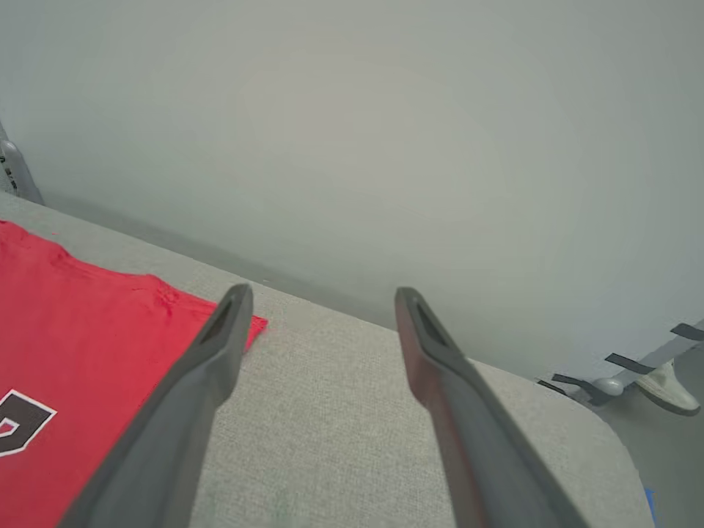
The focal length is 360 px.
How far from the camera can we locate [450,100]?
1.258ft

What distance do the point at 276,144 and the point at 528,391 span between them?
1.385 ft

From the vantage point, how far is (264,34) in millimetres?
385

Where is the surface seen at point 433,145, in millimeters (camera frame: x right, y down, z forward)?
(91, -134, 419)

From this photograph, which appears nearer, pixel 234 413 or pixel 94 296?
pixel 234 413

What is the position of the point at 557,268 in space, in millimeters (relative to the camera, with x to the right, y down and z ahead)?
(257, 6, 484)

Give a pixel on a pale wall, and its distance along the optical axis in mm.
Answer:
[354, 111], 417 mm

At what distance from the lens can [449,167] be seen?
43.3 cm

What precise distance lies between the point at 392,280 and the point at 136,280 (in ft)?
1.189

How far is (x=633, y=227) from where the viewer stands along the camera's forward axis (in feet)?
1.386

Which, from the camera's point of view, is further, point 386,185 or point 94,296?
point 386,185

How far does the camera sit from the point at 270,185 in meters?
0.520

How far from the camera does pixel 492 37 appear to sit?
1.114 ft

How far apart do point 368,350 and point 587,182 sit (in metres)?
0.291

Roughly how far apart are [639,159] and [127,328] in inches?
20.40

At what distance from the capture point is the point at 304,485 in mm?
269

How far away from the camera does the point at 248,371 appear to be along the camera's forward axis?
1.054 feet

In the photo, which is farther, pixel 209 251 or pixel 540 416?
pixel 209 251
